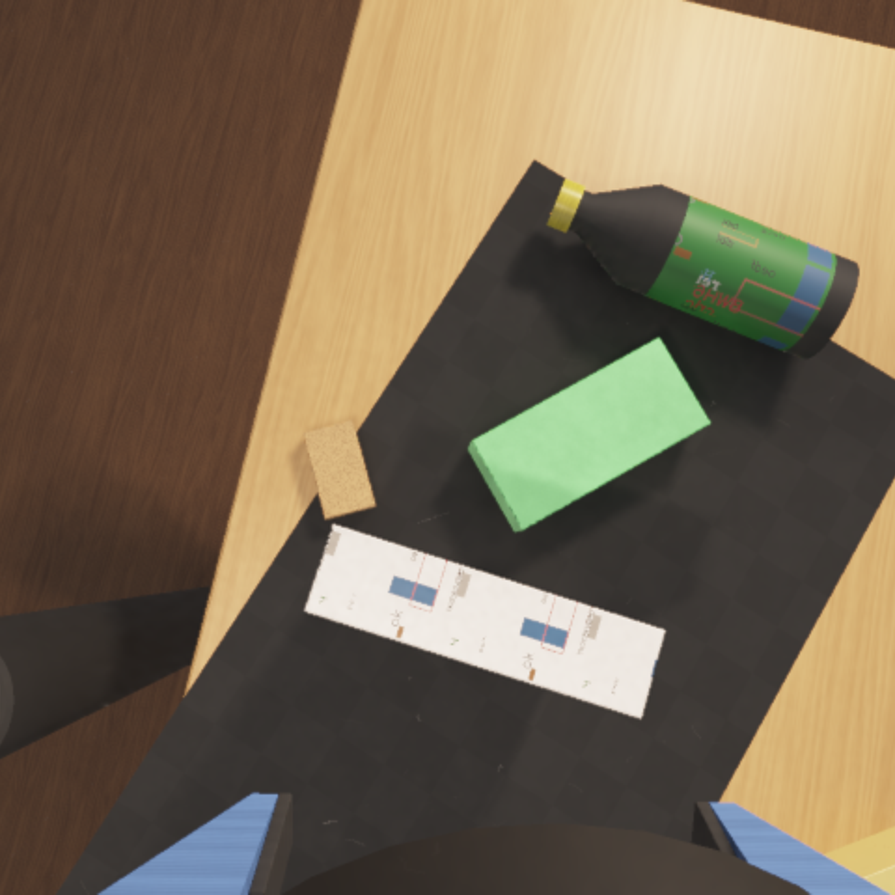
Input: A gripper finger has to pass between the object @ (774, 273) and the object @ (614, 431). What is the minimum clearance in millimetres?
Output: About 26 mm.
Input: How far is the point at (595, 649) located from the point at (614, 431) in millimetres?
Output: About 195 mm.
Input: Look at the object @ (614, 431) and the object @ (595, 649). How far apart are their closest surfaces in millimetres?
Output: About 32 mm.
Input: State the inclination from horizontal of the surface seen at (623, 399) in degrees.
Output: About 0°.
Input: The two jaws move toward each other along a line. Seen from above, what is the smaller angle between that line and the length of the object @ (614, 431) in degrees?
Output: About 31°.
